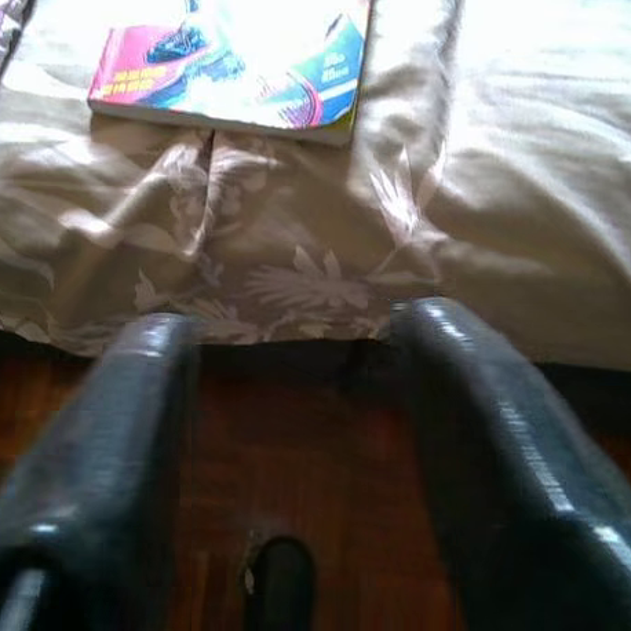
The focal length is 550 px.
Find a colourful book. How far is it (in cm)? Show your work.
Location: (232, 55)
Endpoints: (117, 27), (362, 58)
Span in the image = √((362 − 117)² + (58 − 27)²) = 247 px
Real span ≈ 12.2 cm
Depth = focal length × real span ÷ span in the image = 550 × 12.2 ÷ 247 = 27.2 cm
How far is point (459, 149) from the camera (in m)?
0.27
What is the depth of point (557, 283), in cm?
29.4
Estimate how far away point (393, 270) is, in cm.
30.6
